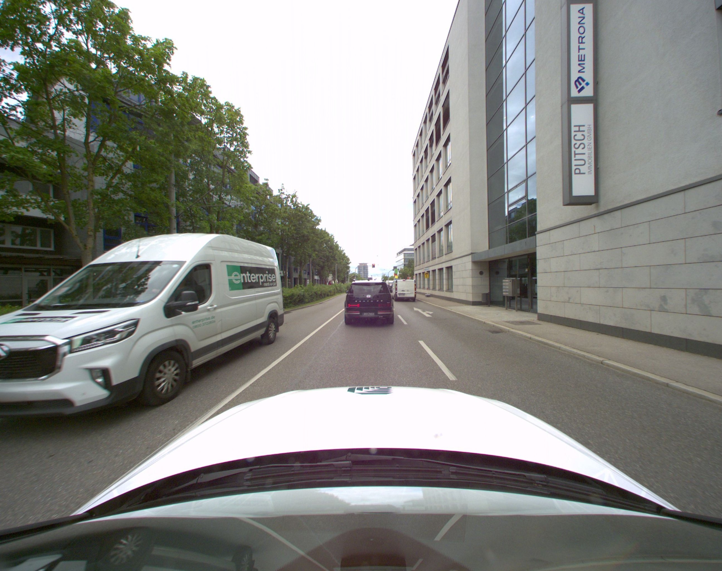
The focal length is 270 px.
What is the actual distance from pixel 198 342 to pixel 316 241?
130ft

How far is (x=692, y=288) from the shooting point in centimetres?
534

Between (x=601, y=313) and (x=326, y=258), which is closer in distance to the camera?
(x=601, y=313)

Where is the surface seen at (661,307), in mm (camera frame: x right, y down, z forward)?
(6456, 503, 5911)

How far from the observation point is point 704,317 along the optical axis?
514 cm

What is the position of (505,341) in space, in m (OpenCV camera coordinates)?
(3.71, 1.50, 7.17)

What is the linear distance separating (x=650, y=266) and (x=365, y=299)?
7.22 m

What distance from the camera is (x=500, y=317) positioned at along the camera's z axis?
35.9 feet

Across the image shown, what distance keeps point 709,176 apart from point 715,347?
3.11 meters

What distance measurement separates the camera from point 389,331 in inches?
344

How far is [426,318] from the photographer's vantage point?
1197 cm

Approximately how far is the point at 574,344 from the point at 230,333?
299 inches

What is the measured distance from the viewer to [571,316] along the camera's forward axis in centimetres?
859

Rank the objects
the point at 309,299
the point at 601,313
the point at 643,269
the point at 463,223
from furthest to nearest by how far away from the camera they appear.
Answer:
the point at 309,299
the point at 463,223
the point at 601,313
the point at 643,269

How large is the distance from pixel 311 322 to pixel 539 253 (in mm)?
9279

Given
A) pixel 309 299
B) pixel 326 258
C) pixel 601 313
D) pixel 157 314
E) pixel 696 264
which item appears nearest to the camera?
pixel 157 314

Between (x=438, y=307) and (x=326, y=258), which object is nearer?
(x=438, y=307)

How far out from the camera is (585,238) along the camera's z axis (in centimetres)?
796

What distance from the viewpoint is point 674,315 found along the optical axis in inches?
222

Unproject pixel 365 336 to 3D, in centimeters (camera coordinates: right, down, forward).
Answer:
(-1, 155, 813)

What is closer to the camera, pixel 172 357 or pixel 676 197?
pixel 172 357

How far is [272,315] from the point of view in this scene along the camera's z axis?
748cm

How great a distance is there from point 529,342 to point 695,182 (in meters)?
4.40
